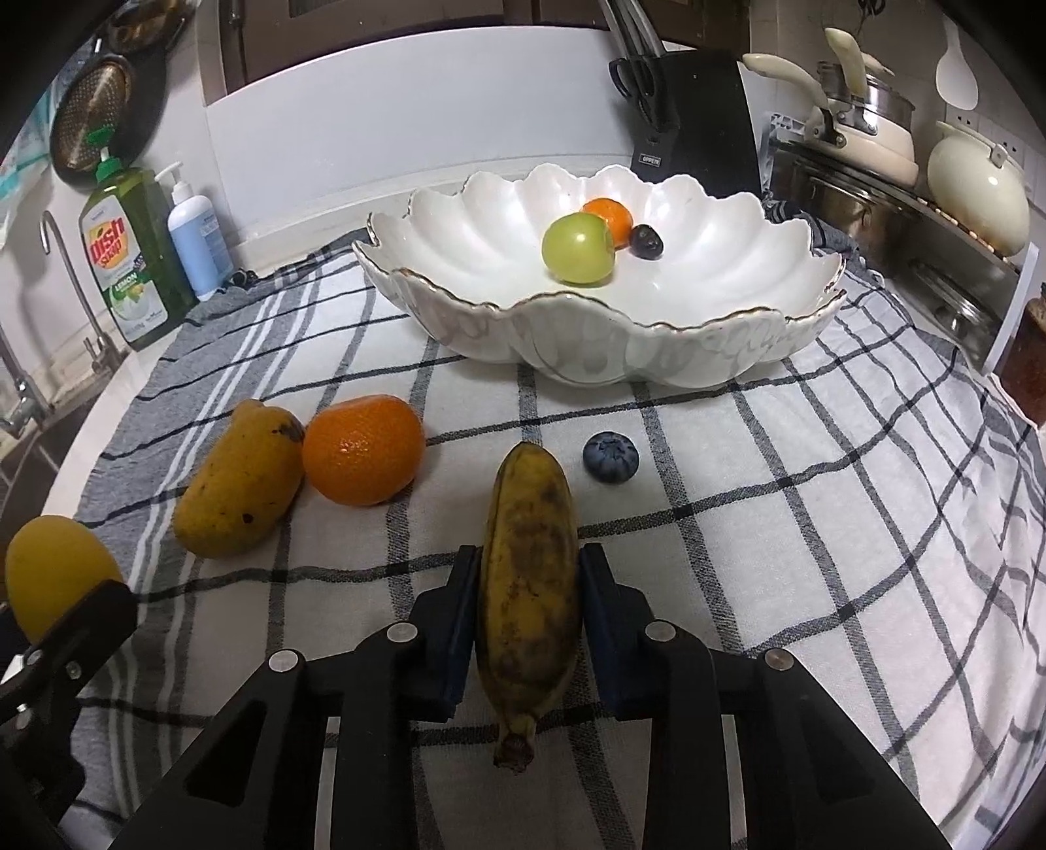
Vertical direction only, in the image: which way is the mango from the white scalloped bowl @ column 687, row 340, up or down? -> down
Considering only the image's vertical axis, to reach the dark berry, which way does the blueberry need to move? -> up
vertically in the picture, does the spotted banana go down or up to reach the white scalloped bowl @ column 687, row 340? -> up
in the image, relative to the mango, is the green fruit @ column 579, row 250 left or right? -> right
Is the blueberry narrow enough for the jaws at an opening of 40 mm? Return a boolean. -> true
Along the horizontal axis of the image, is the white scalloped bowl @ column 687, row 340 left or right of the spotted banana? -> right
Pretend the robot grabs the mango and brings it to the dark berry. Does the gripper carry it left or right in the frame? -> right
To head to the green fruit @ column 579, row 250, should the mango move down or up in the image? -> up
